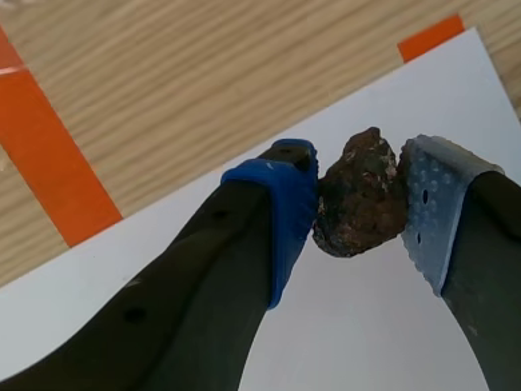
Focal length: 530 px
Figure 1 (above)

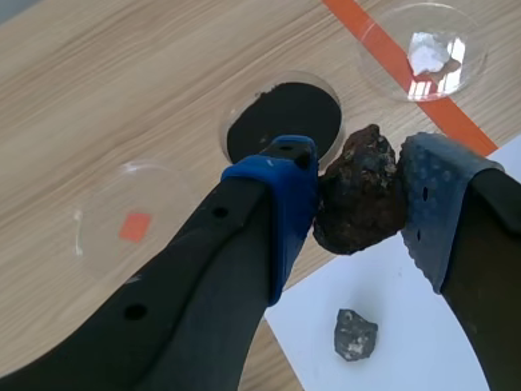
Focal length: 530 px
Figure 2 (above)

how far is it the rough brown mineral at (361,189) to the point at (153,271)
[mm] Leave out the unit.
66

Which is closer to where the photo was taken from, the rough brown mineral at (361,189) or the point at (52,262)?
rough brown mineral at (361,189)

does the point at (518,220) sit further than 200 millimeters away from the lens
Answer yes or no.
no

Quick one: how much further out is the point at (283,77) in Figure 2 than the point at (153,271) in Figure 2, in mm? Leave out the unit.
300

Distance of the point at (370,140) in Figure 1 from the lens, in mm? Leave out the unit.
140

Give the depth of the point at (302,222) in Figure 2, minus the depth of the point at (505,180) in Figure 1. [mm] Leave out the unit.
31

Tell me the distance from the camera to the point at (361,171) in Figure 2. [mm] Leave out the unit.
137

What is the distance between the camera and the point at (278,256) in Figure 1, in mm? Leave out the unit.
123

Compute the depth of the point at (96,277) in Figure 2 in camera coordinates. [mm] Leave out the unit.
365

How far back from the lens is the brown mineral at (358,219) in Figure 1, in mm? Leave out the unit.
135

